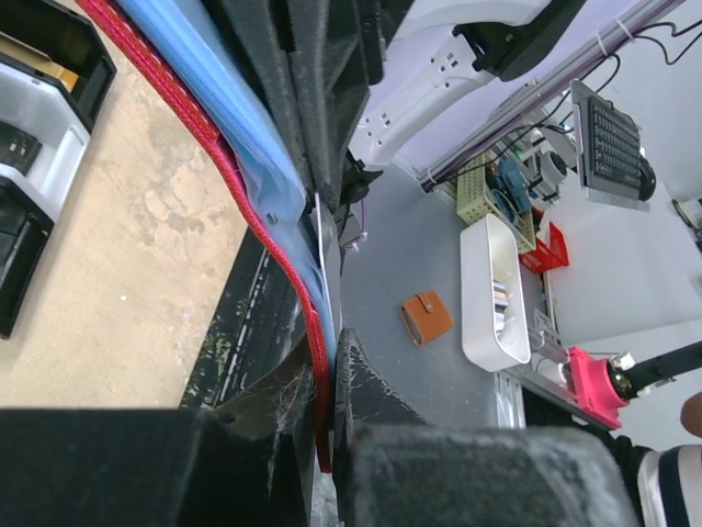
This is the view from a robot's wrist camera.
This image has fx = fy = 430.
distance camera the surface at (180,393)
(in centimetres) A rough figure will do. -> 45 centimeters
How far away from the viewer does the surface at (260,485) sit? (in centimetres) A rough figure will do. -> 5 centimeters
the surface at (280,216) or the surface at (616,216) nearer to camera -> the surface at (280,216)
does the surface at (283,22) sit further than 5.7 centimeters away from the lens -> yes
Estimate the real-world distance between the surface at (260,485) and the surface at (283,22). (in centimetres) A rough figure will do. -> 13 centimeters
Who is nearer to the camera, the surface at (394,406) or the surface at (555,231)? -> the surface at (394,406)
